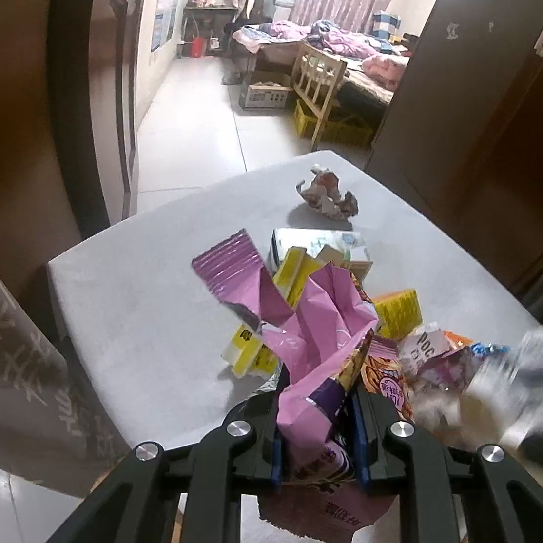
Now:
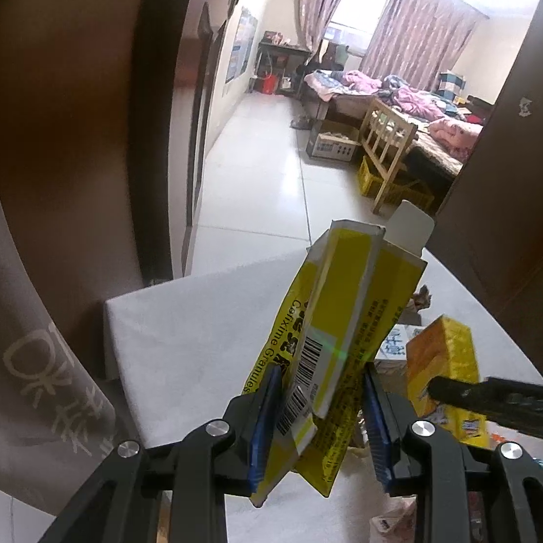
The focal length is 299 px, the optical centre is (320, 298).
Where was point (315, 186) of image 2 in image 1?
[251, 135]
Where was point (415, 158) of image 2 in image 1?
[347, 93]
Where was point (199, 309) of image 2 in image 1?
[131, 248]
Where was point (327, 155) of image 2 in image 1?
[261, 105]
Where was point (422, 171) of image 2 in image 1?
[355, 105]
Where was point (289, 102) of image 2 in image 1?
[219, 61]
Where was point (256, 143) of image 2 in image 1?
[188, 104]
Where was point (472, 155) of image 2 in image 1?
[401, 83]
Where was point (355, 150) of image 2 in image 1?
[288, 95]
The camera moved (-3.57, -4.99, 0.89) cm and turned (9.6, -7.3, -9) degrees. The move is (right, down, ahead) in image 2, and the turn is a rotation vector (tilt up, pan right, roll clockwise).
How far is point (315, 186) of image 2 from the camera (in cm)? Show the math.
In image 1: (251, 135)
Lens distortion: too large to triangulate
Estimated depth ≈ 155.7 cm
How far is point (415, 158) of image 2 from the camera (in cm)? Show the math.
In image 1: (347, 93)
Lens distortion: too large to triangulate
Estimated depth ≈ 126.6 cm
